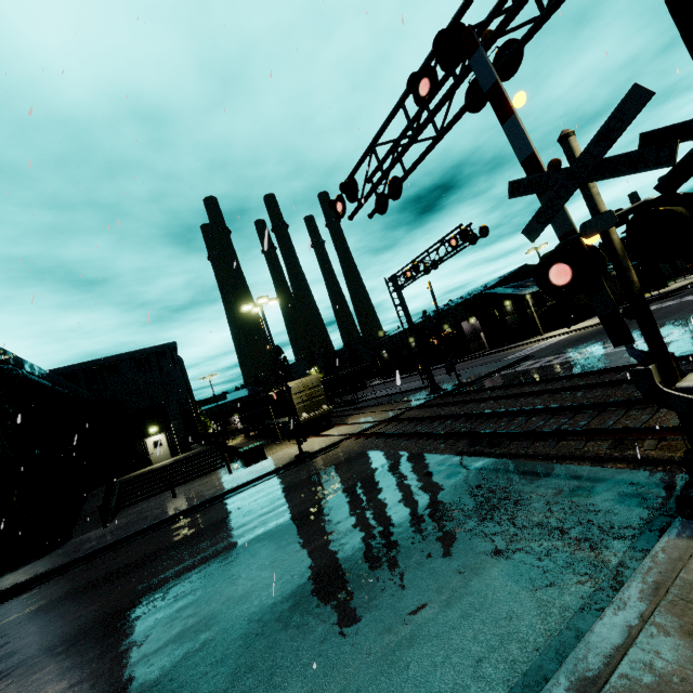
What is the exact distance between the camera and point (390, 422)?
19141 mm

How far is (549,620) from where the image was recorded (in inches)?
154

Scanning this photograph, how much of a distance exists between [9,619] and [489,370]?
87.9ft

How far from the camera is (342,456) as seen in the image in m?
16.0

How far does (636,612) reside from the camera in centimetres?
334

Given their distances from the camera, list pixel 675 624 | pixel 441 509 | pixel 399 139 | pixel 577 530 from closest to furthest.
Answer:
pixel 675 624
pixel 577 530
pixel 441 509
pixel 399 139

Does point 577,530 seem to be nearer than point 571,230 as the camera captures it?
No

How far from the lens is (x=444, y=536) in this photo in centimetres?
638

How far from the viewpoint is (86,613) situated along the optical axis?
856 centimetres

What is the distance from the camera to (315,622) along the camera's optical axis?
5277 mm

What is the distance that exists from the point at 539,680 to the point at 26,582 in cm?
1715

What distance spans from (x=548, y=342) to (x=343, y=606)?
35.5 meters

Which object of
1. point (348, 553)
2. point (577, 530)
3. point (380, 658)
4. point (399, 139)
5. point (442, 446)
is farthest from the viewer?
point (442, 446)

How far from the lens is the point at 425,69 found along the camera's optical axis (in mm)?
6871

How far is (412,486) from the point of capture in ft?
30.6

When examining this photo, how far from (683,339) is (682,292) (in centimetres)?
3051

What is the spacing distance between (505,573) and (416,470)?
564 centimetres

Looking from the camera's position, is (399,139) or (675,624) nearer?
(675,624)

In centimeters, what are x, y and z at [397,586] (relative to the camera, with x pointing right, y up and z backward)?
(81, -376, -543)

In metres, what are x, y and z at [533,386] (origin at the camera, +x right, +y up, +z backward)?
(8.62, -1.83, -16.00)

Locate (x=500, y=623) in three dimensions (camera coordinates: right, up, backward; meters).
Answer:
(1.83, -3.28, -4.11)

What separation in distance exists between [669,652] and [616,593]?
1.02m

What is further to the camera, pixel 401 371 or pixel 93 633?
pixel 401 371
